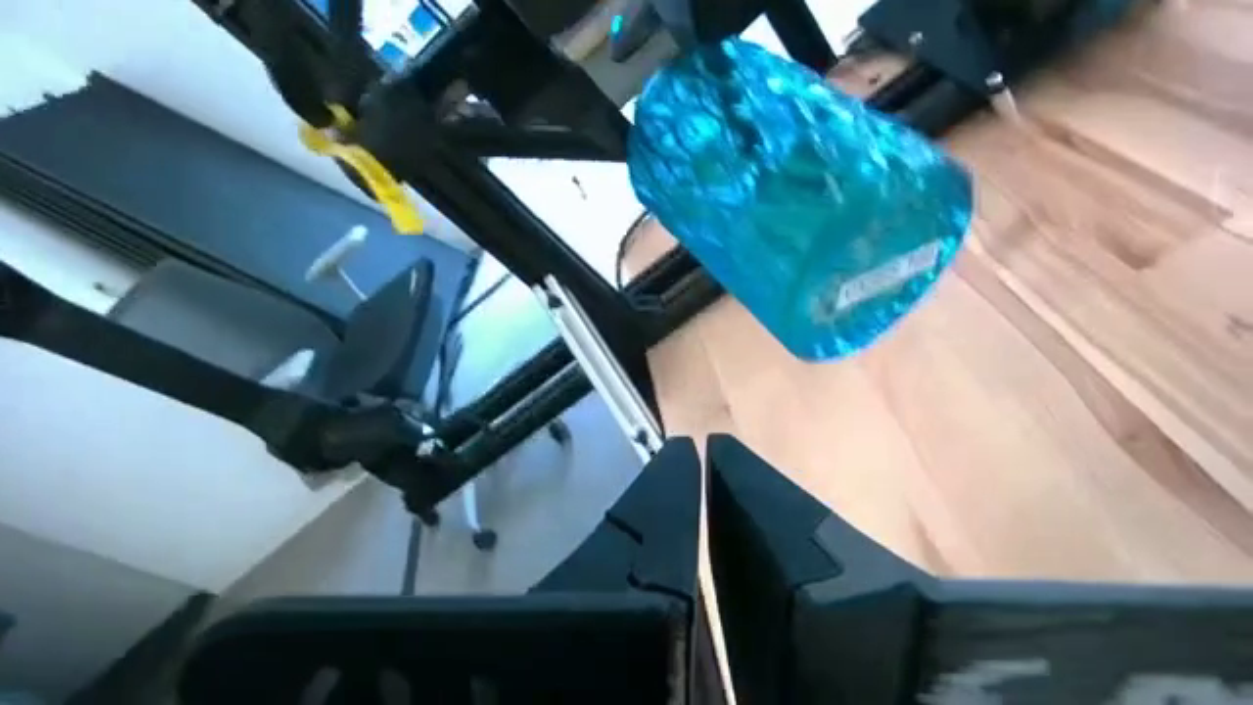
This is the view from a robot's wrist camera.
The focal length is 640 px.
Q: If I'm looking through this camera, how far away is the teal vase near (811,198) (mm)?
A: 157mm.
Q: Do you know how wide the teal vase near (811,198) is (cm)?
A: 6.0cm.
